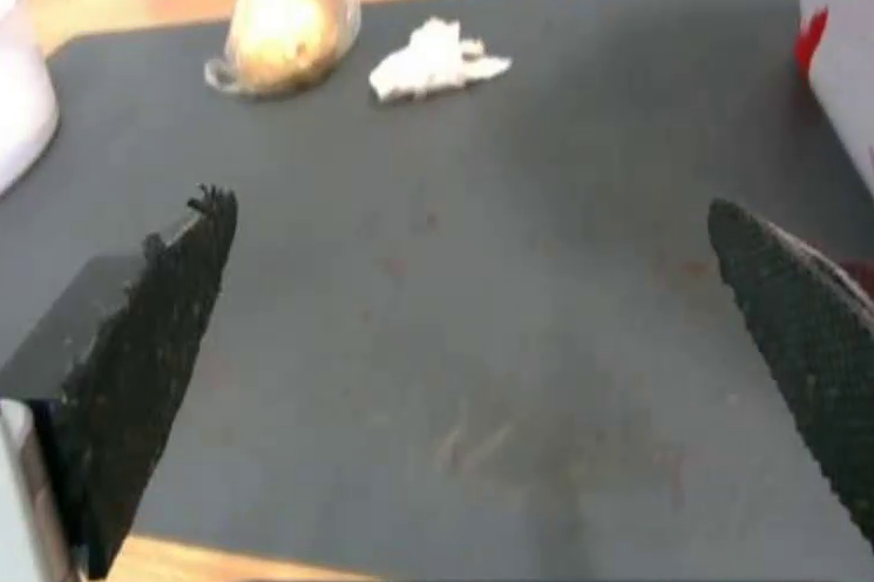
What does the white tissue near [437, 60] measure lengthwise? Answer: 8.3 cm.
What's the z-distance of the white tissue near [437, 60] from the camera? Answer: 39.3 cm.
